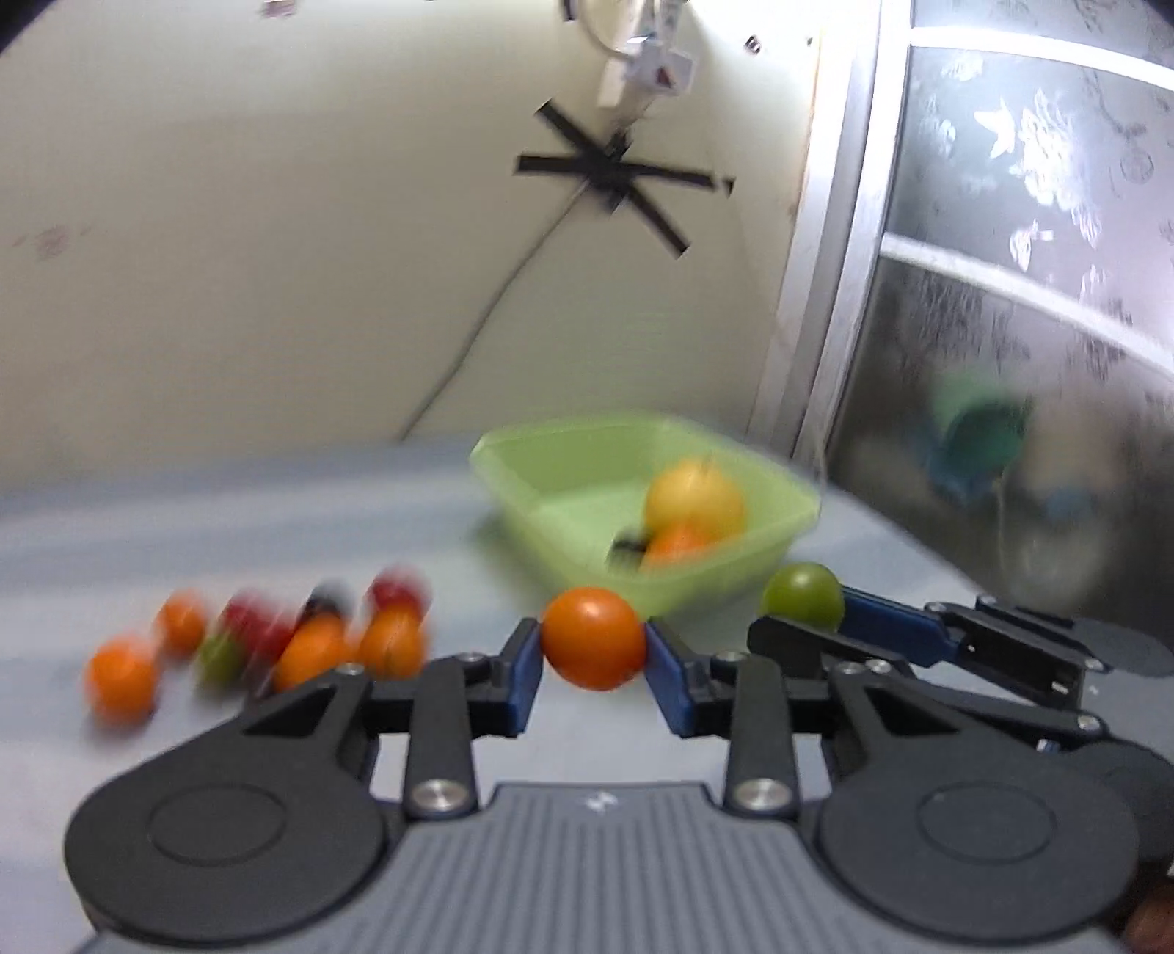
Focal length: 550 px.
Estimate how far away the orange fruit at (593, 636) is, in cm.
14.8
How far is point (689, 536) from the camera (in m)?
0.284
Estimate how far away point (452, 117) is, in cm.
34.5
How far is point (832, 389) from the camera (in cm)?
59.7
